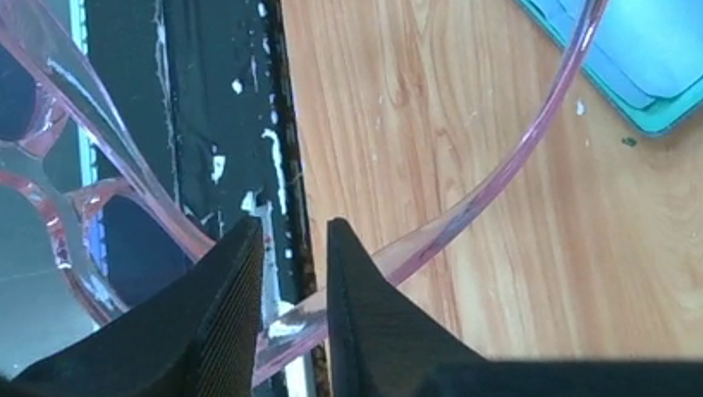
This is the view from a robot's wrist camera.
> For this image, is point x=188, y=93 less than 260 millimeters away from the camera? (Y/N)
N
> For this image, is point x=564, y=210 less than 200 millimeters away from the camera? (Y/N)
N
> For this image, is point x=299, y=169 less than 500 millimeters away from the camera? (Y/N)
Y
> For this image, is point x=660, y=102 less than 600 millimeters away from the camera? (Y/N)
Y
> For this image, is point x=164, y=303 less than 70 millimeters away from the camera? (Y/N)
N
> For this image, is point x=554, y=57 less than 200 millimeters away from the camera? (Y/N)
N
